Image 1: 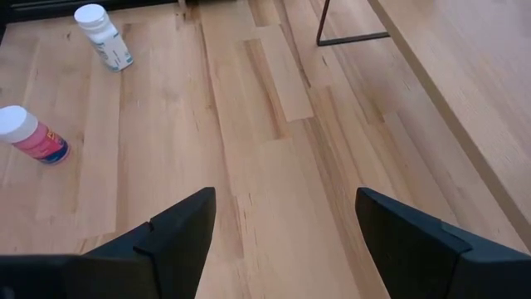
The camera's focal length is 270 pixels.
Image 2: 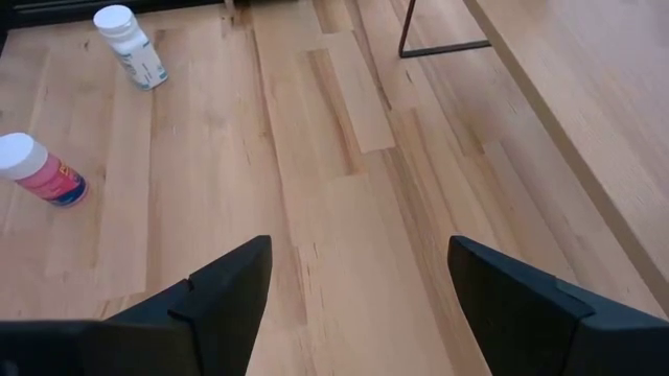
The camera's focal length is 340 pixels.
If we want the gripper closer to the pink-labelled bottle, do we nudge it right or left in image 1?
Left
